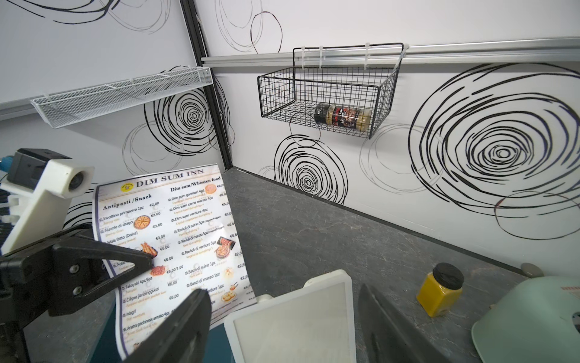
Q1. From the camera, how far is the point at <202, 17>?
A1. 70.5 cm

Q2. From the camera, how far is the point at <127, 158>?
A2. 66.8 cm

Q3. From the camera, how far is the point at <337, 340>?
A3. 28.5 cm

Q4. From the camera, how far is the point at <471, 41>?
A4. 36.7 cm

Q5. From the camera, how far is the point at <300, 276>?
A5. 49.6 cm

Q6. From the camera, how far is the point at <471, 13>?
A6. 35.4 cm

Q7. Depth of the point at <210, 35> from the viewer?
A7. 72.1 cm

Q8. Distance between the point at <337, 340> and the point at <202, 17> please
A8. 92.1 cm

